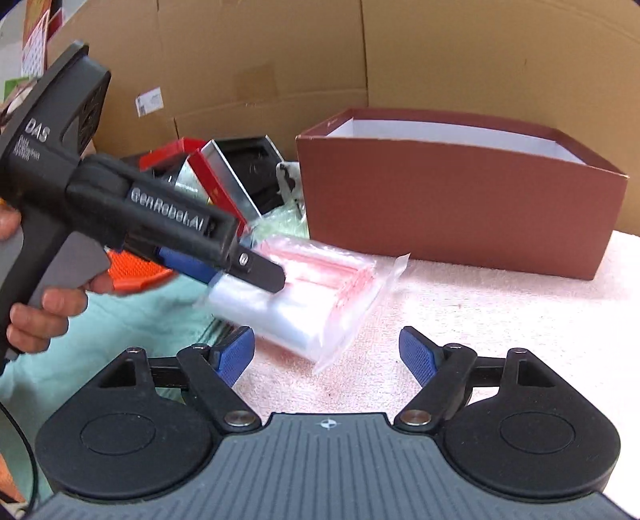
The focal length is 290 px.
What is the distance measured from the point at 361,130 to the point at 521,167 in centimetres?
21.3

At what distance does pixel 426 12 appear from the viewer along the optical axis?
0.837ft

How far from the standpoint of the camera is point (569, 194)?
176 mm

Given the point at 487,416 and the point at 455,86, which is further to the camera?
the point at 455,86

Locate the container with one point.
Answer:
(452, 208)

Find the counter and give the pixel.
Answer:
(500, 320)

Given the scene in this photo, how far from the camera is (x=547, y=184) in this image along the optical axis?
0.585ft

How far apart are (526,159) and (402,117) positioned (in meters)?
0.19

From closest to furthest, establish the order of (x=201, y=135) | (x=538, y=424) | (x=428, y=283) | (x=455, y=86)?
(x=538, y=424) < (x=428, y=283) < (x=455, y=86) < (x=201, y=135)

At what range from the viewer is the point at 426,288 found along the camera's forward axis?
9.00 inches

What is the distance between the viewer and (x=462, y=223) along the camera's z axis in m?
0.23

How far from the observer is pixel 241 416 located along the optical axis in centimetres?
6.0

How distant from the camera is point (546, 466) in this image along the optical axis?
1.47 inches

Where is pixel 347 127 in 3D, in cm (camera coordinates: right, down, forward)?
(2.1, -16.0, 32.5)

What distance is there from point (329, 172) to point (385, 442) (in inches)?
8.43

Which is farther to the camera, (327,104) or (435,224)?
(327,104)

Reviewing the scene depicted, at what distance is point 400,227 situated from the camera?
24.7 cm

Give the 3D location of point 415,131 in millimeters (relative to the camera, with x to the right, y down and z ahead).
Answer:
(102, -160, 328)

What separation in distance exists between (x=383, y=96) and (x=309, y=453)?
0.39 meters
